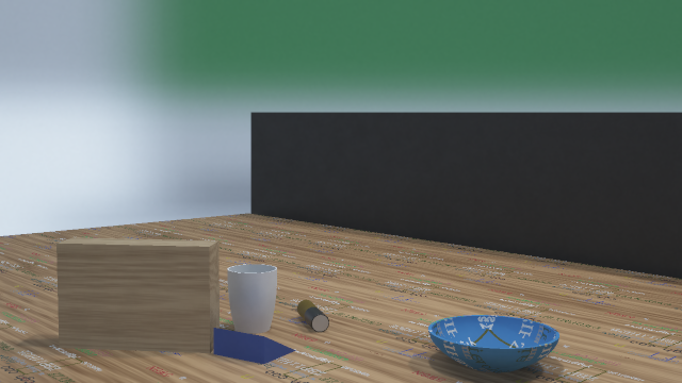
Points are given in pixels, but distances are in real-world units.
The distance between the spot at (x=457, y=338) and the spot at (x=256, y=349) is 7 in.
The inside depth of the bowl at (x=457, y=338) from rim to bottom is 1 in.
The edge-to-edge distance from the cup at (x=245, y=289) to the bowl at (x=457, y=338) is 6 in.
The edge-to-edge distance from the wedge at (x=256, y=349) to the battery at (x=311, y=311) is 2 in.
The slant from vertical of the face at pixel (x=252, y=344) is 0 degrees.
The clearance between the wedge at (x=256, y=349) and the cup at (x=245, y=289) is 1 in.
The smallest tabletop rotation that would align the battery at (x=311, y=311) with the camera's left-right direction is 75 degrees.
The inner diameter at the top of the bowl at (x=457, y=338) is 4 in.
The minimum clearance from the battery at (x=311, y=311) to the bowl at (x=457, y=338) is 5 in.
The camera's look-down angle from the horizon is 5 degrees.
